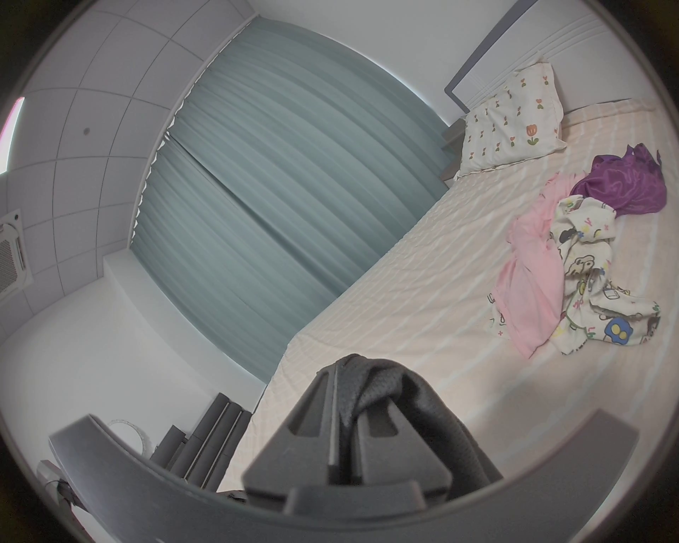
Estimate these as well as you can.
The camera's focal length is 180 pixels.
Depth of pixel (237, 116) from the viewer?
Its depth is about 115.6 cm.
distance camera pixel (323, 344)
It's about 83.4 cm away.
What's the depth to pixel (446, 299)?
Estimated at 41.3 cm.
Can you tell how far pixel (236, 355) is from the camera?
The camera is 202.8 cm from pixel (236, 355).
